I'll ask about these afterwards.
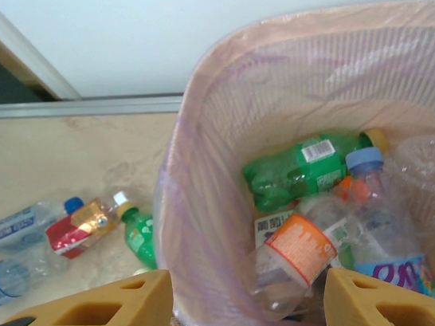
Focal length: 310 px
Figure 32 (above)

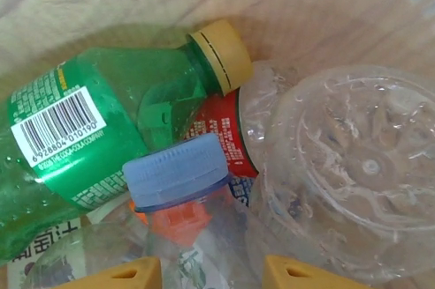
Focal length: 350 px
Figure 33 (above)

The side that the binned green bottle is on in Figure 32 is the right.
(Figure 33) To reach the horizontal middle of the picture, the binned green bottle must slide right.
